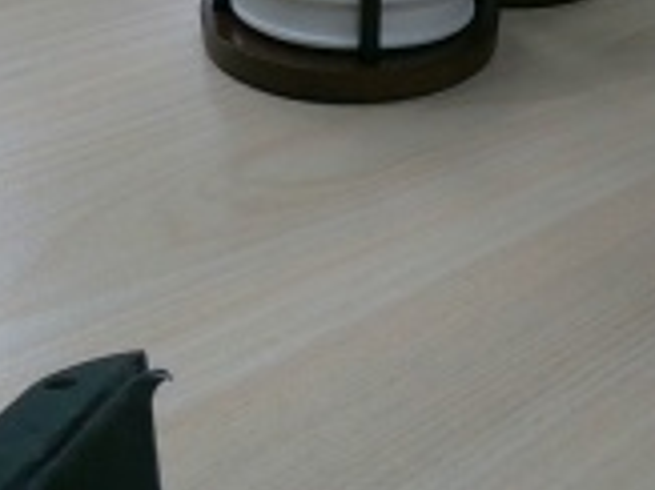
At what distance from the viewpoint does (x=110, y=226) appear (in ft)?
0.761

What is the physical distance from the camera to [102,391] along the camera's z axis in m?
0.086

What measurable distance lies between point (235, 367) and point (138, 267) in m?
0.044

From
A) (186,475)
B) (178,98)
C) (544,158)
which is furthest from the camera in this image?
(178,98)

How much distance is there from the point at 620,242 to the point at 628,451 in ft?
0.237

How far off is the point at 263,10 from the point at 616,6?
5.97 inches

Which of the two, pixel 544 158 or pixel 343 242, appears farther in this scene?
pixel 544 158

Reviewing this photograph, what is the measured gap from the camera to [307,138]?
10.47 inches

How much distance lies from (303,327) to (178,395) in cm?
3.2

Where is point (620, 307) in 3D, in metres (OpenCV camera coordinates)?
(0.070, 0.015, 0.201)

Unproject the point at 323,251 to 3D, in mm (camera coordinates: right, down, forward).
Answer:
(0, 2, 222)

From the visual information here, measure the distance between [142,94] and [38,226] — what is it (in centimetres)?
7.3

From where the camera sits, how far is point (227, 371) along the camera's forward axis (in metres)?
0.187

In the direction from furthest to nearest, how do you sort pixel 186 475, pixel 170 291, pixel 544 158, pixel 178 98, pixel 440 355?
pixel 178 98 → pixel 544 158 → pixel 170 291 → pixel 440 355 → pixel 186 475

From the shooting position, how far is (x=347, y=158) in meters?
0.257

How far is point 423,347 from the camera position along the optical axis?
7.53 inches

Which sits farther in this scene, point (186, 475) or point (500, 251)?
point (500, 251)

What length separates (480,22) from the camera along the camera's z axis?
0.993ft

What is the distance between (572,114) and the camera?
0.911ft

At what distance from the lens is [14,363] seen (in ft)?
0.629

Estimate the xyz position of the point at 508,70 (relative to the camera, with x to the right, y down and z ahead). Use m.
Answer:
(0.063, -0.060, 0.304)

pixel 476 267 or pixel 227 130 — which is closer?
pixel 476 267

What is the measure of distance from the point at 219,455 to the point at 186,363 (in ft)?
0.091
